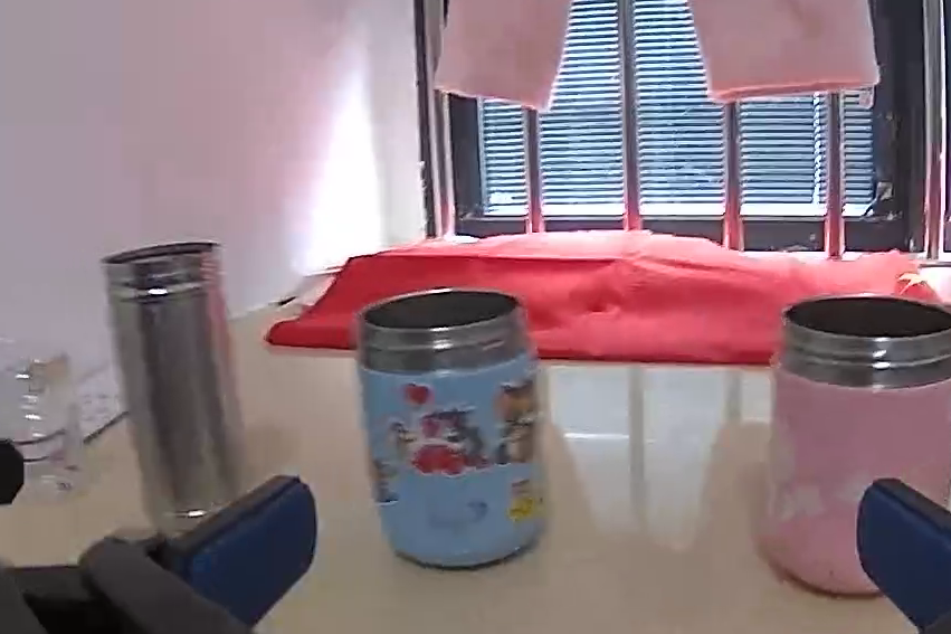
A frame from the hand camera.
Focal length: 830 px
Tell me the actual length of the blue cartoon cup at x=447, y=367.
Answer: 13.4 cm
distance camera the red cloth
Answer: 82.7 cm
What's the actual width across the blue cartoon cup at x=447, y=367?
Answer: 7.9 cm
